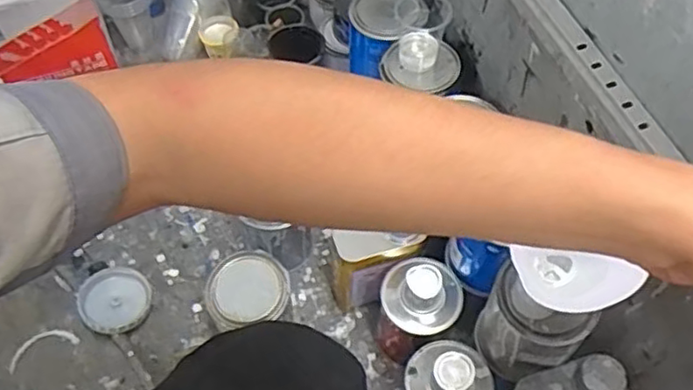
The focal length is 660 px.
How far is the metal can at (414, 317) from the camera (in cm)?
85.2
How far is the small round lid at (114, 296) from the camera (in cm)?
95.1
